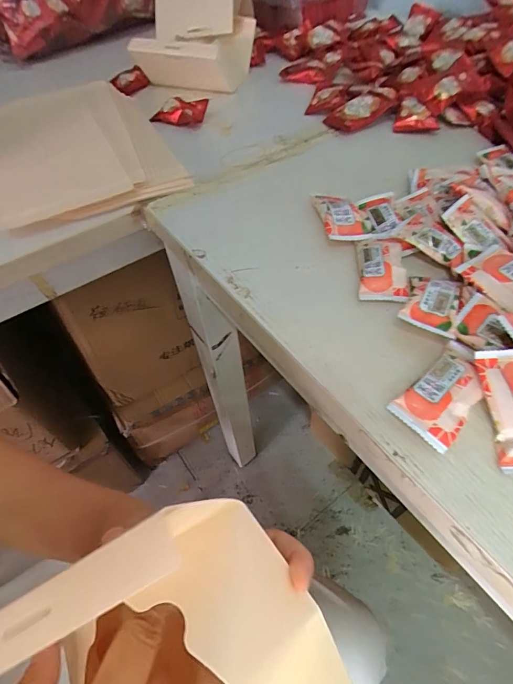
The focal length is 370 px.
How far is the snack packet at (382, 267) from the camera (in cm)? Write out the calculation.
Edge pixels: (382, 240), (382, 301)
True size ≈ 5.0 cm
Size in the image = 301 - 240 = 61 px
Depth = focal length × true size / size in the image = 370 × 5.0 / 61 = 30.3 cm
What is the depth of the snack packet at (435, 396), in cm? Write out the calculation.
Edge pixels: (470, 362), (413, 431)
True size ≈ 5.7 cm
Size in the image = √((470 - 413)² + (431 - 362)²) = 89 px
Depth = focal length × true size / size in the image = 370 × 5.7 / 89 = 23.7 cm
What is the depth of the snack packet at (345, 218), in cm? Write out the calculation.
Edge pixels: (312, 196), (370, 236)
True size ≈ 6.5 cm
Size in the image = √((370 - 312)² + (236 - 196)²) = 70 px
Depth = focal length × true size / size in the image = 370 × 6.5 / 70 = 34.4 cm
